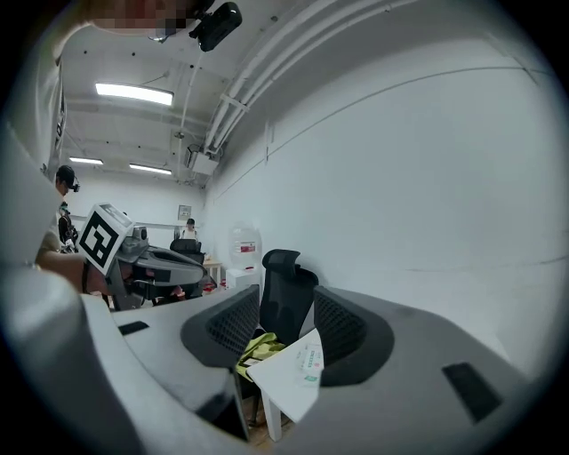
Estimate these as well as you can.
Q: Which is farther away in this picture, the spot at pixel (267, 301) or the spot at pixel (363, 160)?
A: The spot at pixel (267, 301) is the farther one.
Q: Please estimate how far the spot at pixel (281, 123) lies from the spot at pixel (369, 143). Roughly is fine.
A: They're about 114cm apart.
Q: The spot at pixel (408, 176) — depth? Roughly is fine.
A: Estimated at 51cm.
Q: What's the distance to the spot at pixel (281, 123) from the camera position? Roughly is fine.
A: Looks like 138cm.
